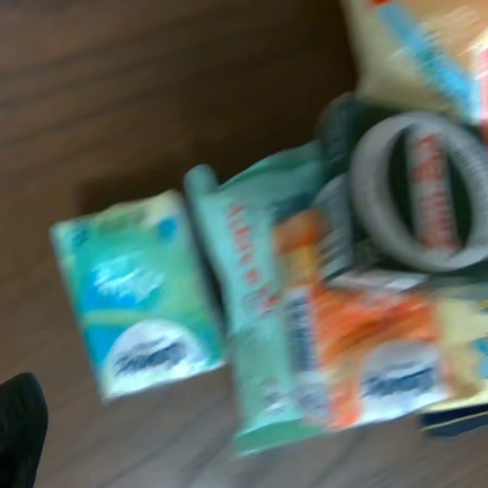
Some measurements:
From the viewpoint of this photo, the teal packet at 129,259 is 6.9in away.
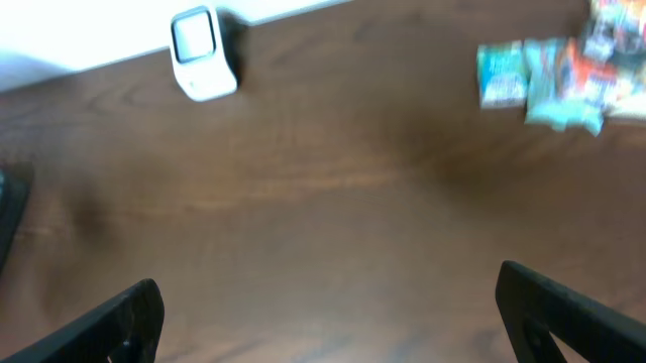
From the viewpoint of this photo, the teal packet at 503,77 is 16.3in away.
